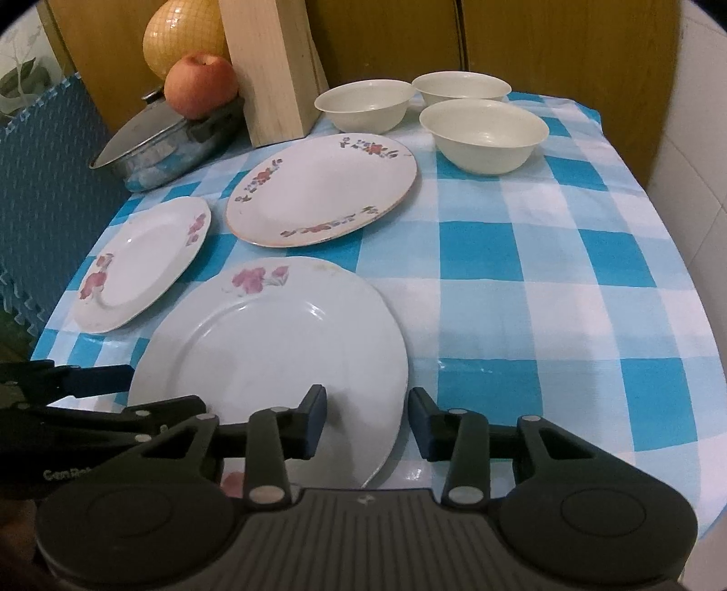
1. Say whether the table at column 545, row 254 is located less than 6 inches from the camera that shot this.
nope
2. At what distance from the camera does the spot at pixel column 293, row 367 appear, in inches? Reply in plain English.
Roughly 7 inches.
3. Give me the direct distance from the table at column 545, row 254 to the spot at pixel column 443, row 567. I need it in inches. Reply in plain English.
It's about 9 inches.
4. Depth of the spot at pixel column 394, row 180 from the viewer, in inches? Reply in plain English.
Depth: 10 inches.
5. How far do you reckon the spot at pixel column 175, row 241 is from the spot at pixel column 649, row 383, in inches? Reply in plain English.
15 inches or so.
6. Of the spot at pixel column 581, row 377 and the spot at pixel column 443, row 567, which lies nearer to the camera? Reply in plain English.
The spot at pixel column 443, row 567 is in front.
7. How far from the camera would you say the spot at pixel column 175, row 241 is, in inches? Reply in plain English.
That's 11 inches.
